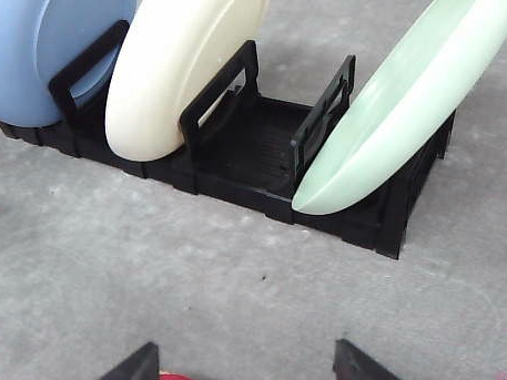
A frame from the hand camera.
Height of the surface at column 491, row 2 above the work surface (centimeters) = 16
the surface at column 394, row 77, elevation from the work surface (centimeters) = 7
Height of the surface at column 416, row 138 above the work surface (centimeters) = 11
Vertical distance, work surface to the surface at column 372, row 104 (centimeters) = 6
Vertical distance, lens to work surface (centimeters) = 29
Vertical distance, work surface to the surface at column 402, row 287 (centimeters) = 0
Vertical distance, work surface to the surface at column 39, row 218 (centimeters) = 0
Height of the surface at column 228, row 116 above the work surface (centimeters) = 3
